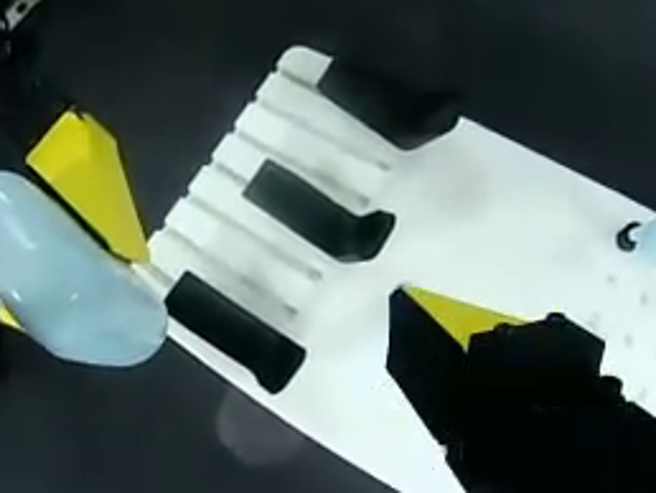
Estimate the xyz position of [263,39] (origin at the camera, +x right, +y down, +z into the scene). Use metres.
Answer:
(-0.034, -0.114, 0.281)

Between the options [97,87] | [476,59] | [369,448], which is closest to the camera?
[369,448]

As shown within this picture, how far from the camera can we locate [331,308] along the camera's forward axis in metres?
0.232

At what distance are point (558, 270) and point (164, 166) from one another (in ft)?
0.653

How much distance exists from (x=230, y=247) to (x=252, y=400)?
0.071 meters

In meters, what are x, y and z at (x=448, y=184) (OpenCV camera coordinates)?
(0.055, -0.026, 0.240)

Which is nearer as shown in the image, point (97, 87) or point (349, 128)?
point (349, 128)

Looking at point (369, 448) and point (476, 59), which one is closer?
point (369, 448)

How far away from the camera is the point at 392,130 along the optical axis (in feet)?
0.755

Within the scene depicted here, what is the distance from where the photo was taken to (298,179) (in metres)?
0.227

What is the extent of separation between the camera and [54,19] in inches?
12.03

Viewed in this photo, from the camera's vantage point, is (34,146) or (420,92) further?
(420,92)

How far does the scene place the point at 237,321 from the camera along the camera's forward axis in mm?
214

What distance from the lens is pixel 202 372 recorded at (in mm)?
237

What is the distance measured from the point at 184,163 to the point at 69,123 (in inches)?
5.75

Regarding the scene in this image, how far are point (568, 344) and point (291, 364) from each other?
12.4cm

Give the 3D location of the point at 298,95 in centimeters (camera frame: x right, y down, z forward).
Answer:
(-1.4, -7.5, 26.1)

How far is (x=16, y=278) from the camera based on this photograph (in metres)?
0.094

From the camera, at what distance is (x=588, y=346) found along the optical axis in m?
0.077

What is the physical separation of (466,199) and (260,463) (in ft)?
0.478

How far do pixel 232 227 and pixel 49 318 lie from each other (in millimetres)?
151

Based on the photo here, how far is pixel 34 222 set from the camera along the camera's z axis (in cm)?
9.7

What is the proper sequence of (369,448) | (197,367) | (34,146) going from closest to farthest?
(34,146) < (369,448) < (197,367)
